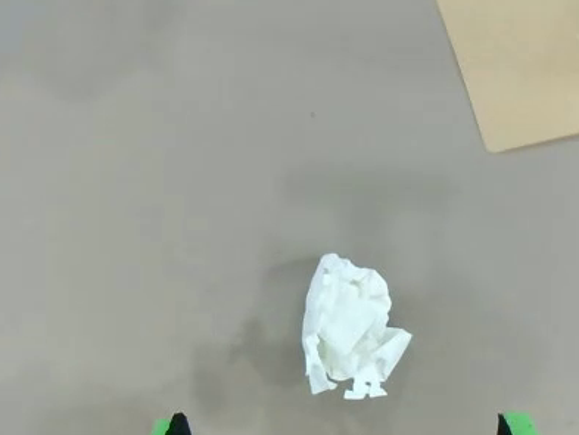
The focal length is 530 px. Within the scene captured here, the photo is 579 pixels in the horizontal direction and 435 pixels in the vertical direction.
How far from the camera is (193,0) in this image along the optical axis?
282mm

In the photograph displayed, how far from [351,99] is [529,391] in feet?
0.568

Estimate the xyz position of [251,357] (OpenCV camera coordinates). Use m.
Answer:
(-0.019, 0.068, 0.256)

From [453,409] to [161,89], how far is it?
223 mm

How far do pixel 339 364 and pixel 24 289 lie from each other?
0.179 metres

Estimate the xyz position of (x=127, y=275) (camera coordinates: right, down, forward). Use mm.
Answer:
(-84, 28, 267)

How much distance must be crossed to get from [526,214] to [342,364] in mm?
121

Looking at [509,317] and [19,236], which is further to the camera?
[19,236]

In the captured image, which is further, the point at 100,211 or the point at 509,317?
the point at 100,211

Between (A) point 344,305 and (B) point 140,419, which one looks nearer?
(A) point 344,305

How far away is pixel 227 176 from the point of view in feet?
0.878

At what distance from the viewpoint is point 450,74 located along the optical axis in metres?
0.263

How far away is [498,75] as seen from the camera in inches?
10.24

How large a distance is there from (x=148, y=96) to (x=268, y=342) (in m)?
0.144

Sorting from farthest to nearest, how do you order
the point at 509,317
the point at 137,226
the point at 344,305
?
the point at 137,226, the point at 509,317, the point at 344,305

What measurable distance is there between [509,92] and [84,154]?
0.743 feet

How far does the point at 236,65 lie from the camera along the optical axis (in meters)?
0.275

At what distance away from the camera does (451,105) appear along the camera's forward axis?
26.1 centimetres

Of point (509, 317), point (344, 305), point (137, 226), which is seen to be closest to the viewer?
point (344, 305)

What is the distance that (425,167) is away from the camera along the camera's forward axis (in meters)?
0.259

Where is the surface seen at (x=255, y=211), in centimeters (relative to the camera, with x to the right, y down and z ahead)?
(-1.7, -0.3, 26.4)

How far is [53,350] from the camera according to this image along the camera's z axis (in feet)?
0.875

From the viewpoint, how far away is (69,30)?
0.289 m
